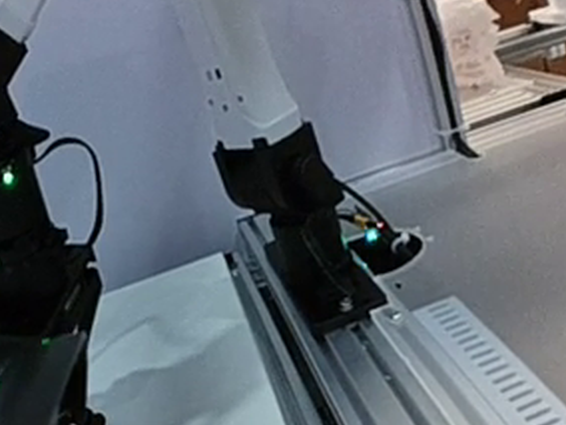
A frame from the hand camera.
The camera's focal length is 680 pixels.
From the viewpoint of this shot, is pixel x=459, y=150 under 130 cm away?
yes
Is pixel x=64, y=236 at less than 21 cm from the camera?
no
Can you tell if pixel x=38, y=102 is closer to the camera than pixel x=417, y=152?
yes
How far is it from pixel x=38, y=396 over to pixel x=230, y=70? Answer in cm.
45.5
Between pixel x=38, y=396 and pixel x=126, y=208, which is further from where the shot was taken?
pixel x=126, y=208
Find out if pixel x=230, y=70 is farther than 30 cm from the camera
yes
